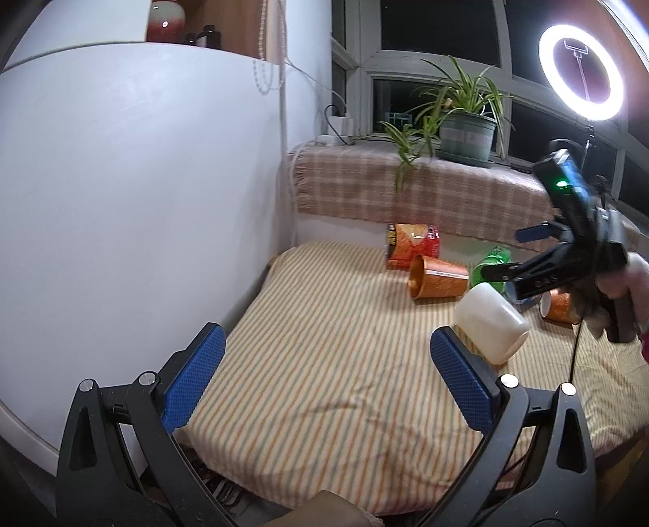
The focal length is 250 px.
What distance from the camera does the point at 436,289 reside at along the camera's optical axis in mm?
347

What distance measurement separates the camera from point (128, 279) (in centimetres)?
21.8

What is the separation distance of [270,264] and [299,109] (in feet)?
1.180

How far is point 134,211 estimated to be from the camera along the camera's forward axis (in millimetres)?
214

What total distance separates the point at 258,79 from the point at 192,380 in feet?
1.512

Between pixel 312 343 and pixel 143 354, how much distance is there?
0.226m

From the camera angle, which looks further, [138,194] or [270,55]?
[270,55]

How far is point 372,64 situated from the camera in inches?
35.15

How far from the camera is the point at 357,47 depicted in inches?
33.41

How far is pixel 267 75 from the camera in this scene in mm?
370

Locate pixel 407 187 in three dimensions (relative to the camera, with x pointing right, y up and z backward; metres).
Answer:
(0.156, 0.131, -0.439)

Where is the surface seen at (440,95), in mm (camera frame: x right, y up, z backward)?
(210, 293, -349)

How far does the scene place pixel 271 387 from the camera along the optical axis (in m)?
0.247

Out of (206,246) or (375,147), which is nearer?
(206,246)

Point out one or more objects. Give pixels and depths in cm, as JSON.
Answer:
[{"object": "cloth-covered sill", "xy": [426, 199], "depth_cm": 43.7}, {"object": "white wall", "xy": [122, 203], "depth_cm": 19.6}]

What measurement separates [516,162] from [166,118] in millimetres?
1303

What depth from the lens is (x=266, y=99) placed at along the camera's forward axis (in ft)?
1.284

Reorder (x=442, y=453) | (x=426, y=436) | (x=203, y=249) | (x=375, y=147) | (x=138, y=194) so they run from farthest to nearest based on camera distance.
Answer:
1. (x=375, y=147)
2. (x=203, y=249)
3. (x=138, y=194)
4. (x=426, y=436)
5. (x=442, y=453)
